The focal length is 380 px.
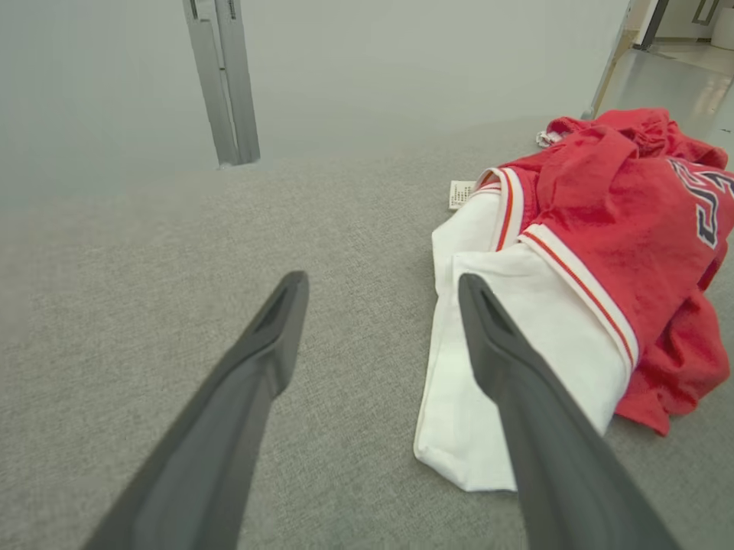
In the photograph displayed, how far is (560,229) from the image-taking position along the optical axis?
0.218m

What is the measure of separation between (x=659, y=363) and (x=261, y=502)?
0.208 metres

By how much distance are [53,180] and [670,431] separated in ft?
2.565

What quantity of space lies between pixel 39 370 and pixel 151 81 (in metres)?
0.517

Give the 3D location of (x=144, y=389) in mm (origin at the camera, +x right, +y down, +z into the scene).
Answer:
(-111, 57, 187)

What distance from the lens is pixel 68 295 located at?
22.8cm

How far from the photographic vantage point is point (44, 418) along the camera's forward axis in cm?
17.2

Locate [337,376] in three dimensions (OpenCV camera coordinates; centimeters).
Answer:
(-1.5, 5.4, 19.8)

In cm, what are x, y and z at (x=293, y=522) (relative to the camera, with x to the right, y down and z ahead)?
(-3.0, 10.1, 15.3)

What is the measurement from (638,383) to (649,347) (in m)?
0.020

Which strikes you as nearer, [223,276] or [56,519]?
[56,519]

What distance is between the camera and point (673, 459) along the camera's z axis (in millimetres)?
188

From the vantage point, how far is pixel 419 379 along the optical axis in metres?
0.202

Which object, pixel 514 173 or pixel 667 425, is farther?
pixel 514 173

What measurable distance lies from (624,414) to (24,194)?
77.9 centimetres

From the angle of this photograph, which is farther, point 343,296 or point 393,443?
point 343,296

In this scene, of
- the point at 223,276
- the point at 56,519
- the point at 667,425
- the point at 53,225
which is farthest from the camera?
the point at 53,225

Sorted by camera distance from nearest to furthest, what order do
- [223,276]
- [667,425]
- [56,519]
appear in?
[56,519] < [667,425] < [223,276]

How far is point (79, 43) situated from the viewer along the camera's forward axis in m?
0.479

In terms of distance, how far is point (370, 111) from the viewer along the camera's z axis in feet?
2.449

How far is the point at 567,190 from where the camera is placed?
0.221 meters

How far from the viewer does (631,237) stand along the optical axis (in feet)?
0.673

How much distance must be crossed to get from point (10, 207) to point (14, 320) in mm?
502
